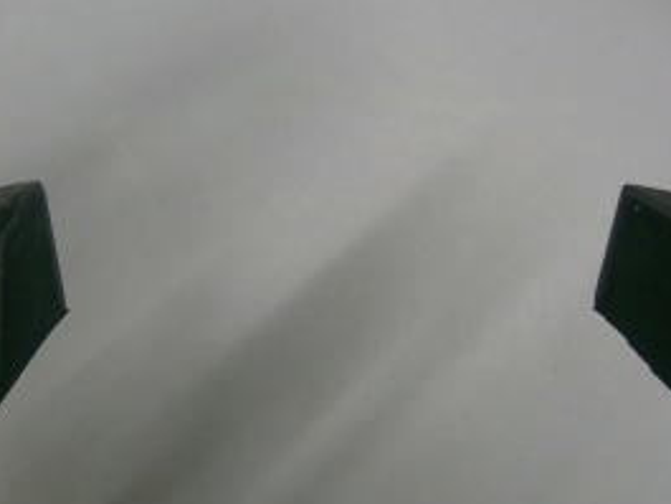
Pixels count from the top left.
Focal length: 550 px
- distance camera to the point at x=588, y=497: 6 inches
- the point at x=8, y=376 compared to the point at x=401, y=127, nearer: The point at x=8, y=376
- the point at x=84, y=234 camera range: 5 inches
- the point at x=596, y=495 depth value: 6 inches
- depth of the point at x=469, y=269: 6 inches
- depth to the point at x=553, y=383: 6 inches
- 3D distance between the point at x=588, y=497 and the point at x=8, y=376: 5 inches
